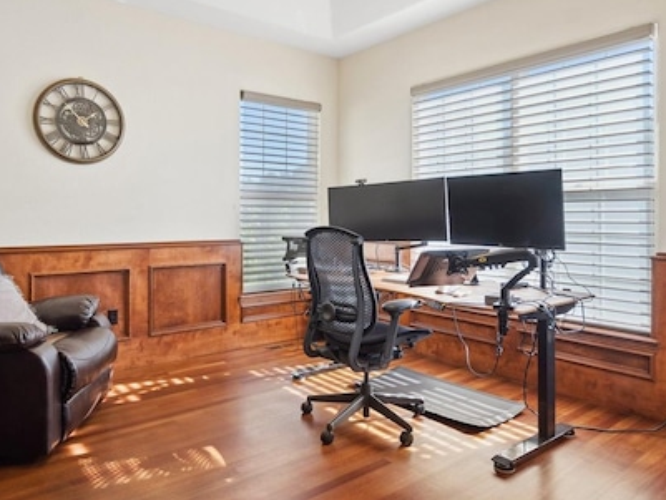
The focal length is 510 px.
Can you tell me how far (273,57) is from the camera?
4.38 meters

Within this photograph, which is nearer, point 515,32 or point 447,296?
point 447,296

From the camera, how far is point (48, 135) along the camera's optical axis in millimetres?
3319

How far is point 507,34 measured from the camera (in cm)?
350

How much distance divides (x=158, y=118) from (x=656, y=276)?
11.3 ft

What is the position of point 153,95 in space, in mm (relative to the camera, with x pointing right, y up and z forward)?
(-1355, 1169, 3742)

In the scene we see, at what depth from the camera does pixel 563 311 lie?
2.68 m

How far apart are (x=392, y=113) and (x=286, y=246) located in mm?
1476

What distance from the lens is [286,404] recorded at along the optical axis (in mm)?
3116

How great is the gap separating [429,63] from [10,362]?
3450 millimetres

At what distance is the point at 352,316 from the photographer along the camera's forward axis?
2.69 metres

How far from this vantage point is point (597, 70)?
122 inches

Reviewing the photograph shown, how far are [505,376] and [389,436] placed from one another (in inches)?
51.0

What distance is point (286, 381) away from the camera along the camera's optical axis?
355 cm

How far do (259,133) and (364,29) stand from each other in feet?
4.04

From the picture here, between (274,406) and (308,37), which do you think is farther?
(308,37)

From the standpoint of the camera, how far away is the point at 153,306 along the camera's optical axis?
383 centimetres

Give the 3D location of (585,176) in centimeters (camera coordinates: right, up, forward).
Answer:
(156, 46, 320)

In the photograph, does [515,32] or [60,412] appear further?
[515,32]

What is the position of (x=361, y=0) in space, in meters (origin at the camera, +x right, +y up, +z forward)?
(0.22, 1.98, 3.94)

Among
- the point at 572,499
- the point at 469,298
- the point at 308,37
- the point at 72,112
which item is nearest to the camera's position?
the point at 572,499

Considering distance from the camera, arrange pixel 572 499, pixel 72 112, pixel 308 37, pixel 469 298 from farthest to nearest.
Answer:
1. pixel 308 37
2. pixel 72 112
3. pixel 469 298
4. pixel 572 499

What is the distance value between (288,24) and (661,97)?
2.65m
